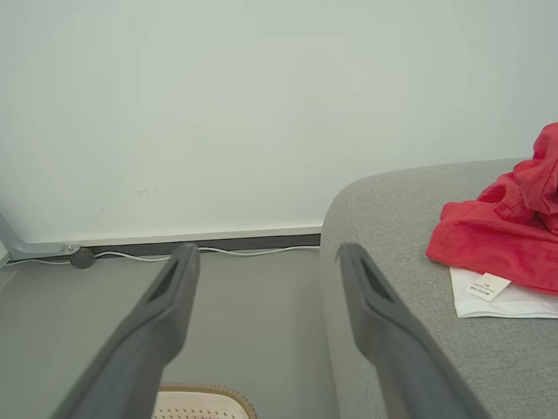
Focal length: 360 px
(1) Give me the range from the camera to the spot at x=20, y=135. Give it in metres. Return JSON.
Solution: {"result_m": 0.821}
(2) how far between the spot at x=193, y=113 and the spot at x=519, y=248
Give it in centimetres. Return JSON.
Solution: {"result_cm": 66.5}
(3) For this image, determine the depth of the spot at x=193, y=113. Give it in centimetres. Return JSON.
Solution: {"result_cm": 79.3}
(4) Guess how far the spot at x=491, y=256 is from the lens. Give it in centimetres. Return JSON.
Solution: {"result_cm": 34.1}
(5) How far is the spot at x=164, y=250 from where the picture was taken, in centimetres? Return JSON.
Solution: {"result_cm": 99.2}
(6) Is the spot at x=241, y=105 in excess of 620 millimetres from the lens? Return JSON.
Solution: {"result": true}
